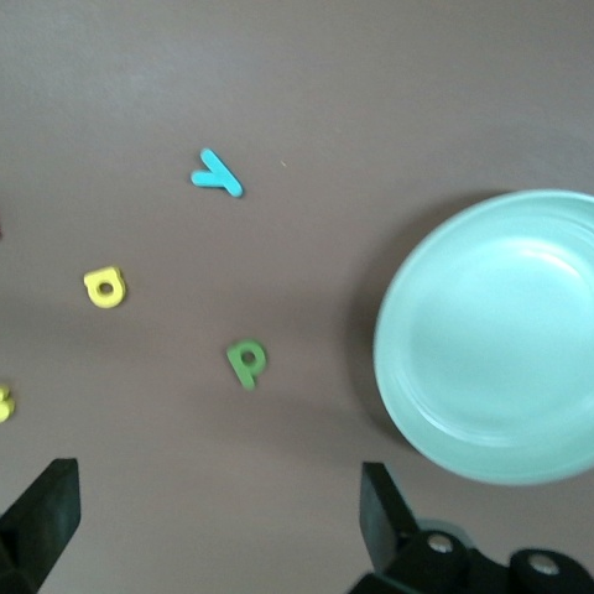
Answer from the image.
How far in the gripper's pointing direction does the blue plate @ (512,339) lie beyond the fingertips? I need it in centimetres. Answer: About 16.5 centimetres.
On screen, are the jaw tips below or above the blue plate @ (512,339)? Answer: Below.
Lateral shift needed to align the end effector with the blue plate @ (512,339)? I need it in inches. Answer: 7.5 inches right.
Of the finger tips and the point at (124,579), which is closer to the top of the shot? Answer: The finger tips.
